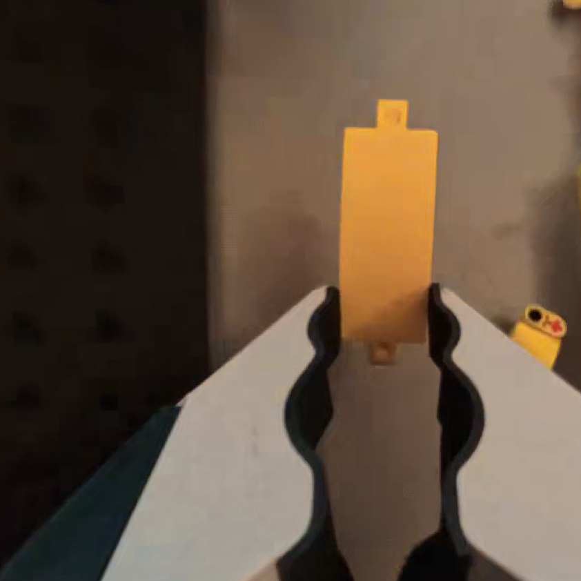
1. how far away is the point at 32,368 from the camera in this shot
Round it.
18 cm.
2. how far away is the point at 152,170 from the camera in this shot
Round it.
19 cm.
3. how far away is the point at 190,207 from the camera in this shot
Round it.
19 cm.
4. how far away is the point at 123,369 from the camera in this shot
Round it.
18 cm.
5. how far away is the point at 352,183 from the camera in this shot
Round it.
15 cm.
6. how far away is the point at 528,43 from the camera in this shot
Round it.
20 cm.
